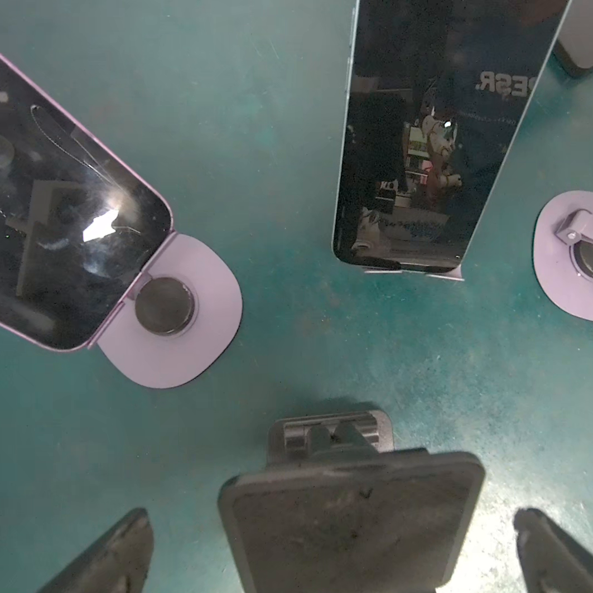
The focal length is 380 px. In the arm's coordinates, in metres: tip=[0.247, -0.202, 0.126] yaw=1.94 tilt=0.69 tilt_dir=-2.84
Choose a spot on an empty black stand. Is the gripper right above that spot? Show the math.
Empty black stand: pixel (350, 538)
Going straight down, the gripper lands at: (326, 530)
Offset right in the image: about 0.007 m
Offset up in the image: about -0.004 m
Image right, in the arm's axes = (cos(yaw), sin(yaw)) = (cos(1.94), sin(1.94)) = (-0.361, 0.933)
Image up, in the arm's axes = (-sin(yaw), cos(yaw)) = (-0.933, -0.361)
Move = offset right * image right + offset up * image up = 0.007 * (-0.361, 0.933) + (-0.004) * (-0.933, -0.361) = (0.001, 0.008) m
New position = tip + move = (0.247, -0.202) + (0.001, 0.008) = (0.248, -0.194) m
Distance to move = sqrt(0.001^2 + 0.008^2) = 0.008 m
Lined up (within 0.02 m)? 0.008 < 0.02, so yes
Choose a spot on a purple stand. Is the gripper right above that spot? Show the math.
Purple stand: pixel (174, 329)
Going straight down, the gripper lands at: (326, 530)
Offset right in the image: about -0.082 m
Offset up in the image: about 0.071 m
Image right, in the arm's axes = (cos(yaw), sin(yaw)) = (cos(1.94), sin(1.94)) = (-0.361, 0.933)
Image up, in the arm's axes = (-sin(yaw), cos(yaw)) = (-0.933, -0.361)
Move = offset right * image right + offset up * image up = -0.082 * (-0.361, 0.933) + 0.071 * (-0.933, -0.361) = (-0.037, -0.102) m
New position = tip + move = (0.247, -0.202) + (-0.037, -0.102) = (0.210, -0.304) m
Distance to move = sqrt((-0.037)^2 + (-0.102)^2) = 0.109 m
Lined up (within 0.02 m)? 0.109 >= 0.02, so no
